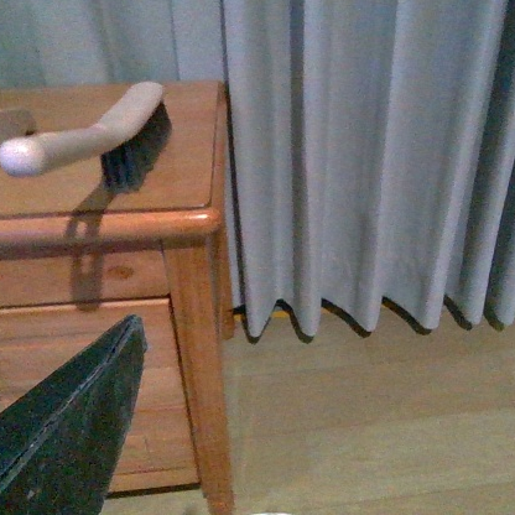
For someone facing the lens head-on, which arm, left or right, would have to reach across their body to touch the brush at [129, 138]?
Left
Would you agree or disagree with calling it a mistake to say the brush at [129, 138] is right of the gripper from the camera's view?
Agree
